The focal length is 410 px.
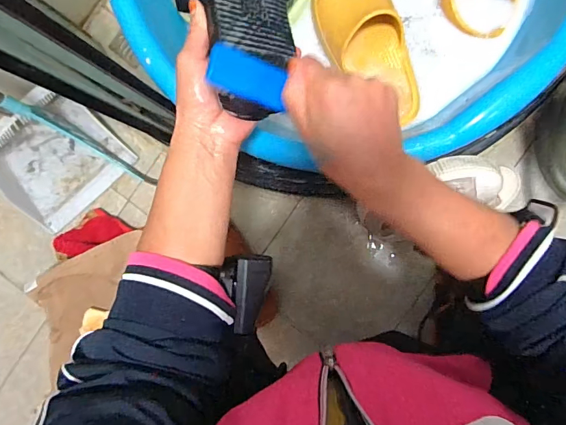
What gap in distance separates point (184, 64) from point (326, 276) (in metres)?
0.575

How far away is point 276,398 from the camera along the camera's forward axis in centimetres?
26.9

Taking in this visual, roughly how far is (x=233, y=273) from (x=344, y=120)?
164 millimetres

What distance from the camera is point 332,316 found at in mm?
825

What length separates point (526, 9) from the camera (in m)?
0.515

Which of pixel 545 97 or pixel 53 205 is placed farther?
pixel 53 205

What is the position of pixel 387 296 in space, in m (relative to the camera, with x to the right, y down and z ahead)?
(0.208, 0.166, 0.797)

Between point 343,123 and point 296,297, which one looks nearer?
point 343,123

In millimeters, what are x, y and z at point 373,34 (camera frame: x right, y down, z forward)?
(119, -232, 533)

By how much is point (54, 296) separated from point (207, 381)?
0.654 m

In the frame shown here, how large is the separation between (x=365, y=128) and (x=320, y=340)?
61.4 centimetres

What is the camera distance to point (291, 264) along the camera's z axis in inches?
33.21

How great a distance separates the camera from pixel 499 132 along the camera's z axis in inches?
28.65

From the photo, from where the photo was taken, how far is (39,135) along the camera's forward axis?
3.152 ft

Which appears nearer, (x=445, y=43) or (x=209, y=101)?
(x=209, y=101)

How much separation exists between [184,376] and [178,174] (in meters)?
0.162

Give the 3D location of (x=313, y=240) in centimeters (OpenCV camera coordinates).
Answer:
(6.4, 5.9, 84.4)

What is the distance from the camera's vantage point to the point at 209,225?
356 millimetres

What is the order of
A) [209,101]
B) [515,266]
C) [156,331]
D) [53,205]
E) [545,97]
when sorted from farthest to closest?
[53,205], [545,97], [209,101], [156,331], [515,266]

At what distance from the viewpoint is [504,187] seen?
0.716 metres

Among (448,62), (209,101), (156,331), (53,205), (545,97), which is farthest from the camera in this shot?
(53,205)

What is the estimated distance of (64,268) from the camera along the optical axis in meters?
0.838

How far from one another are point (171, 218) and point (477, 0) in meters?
0.476
